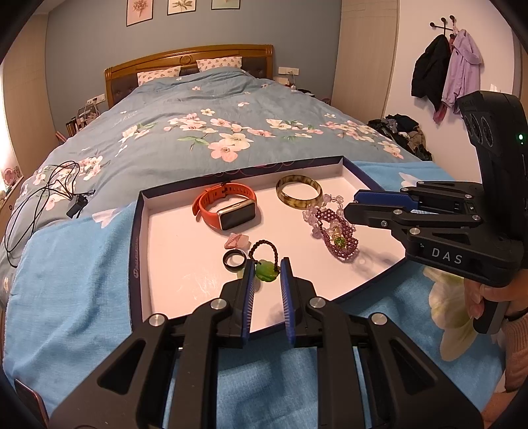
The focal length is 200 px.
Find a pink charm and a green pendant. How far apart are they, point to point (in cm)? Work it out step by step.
Pink charm: at (237, 240), depth ≈ 19.6 cm
Green pendant: at (264, 271), depth ≈ 13.2 cm
Gap across the image ≈ 3.0 cm
Depth gap = 19.6 - 13.2 = 6.4 cm
Distance = √(gap across the image² + depth gap²) = √(3.0² + 6.4²) = 7.1 cm
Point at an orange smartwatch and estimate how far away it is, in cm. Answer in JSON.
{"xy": [239, 213], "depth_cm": 21.0}
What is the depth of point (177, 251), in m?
0.189
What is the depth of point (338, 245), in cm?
19.7
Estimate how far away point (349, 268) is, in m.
0.185
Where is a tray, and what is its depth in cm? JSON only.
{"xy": [178, 271], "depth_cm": 17.3}
